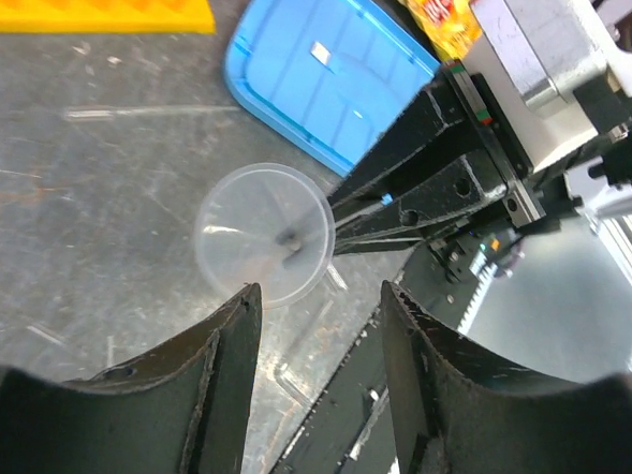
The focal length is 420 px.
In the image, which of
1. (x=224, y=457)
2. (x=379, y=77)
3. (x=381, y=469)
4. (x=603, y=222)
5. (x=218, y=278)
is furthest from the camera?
(x=603, y=222)

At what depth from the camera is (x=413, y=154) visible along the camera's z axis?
19.0cm

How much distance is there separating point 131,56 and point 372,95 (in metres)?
0.274

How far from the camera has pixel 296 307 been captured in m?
0.416

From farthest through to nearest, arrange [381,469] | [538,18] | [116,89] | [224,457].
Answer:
[381,469] → [116,89] → [538,18] → [224,457]

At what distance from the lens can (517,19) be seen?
4.86 inches

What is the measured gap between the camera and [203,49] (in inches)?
16.30

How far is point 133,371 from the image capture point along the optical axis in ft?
0.237

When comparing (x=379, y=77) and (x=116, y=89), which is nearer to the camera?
(x=116, y=89)

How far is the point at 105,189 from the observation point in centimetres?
34.4

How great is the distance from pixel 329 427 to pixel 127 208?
0.276 meters

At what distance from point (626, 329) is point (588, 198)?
1.608 ft

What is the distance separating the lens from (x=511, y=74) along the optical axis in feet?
0.420

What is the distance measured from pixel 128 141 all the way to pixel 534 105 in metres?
0.329

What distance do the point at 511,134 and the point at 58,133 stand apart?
1.081ft

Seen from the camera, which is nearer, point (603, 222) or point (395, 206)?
point (395, 206)

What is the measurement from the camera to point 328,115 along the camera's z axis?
0.473 meters

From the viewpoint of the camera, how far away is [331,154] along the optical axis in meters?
0.463

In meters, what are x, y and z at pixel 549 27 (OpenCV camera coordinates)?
(0.068, -0.061, 0.119)

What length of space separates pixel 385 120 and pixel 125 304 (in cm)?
36.2

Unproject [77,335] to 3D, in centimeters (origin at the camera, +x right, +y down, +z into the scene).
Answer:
(-17.8, 7.3, 31.5)

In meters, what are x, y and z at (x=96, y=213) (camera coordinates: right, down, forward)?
(-0.175, -0.018, 0.337)

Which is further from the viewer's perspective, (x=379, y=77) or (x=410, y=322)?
(x=379, y=77)
